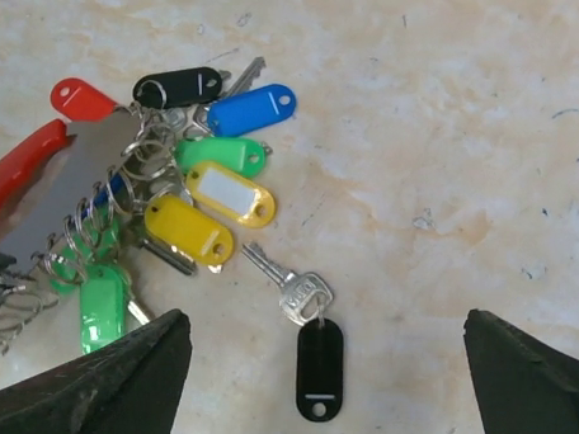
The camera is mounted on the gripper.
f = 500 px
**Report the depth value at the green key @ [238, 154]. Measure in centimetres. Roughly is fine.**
26 centimetres

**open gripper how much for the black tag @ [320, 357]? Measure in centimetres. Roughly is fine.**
2 centimetres

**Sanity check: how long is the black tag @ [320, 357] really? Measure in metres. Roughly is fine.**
0.05 metres

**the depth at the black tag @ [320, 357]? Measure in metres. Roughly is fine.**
0.24 metres

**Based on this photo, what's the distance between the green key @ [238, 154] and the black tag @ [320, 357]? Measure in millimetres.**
113 millimetres

